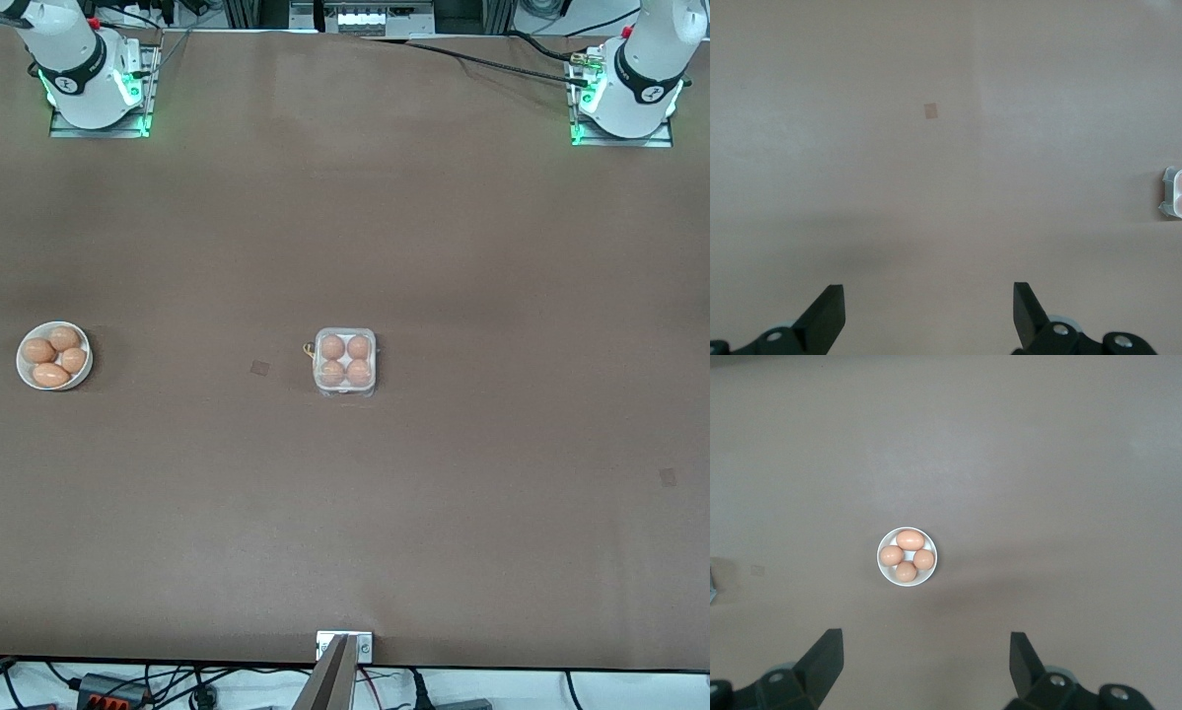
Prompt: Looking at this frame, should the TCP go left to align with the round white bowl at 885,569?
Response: Yes.

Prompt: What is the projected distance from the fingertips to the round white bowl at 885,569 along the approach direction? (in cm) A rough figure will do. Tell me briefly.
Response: 41cm forward.

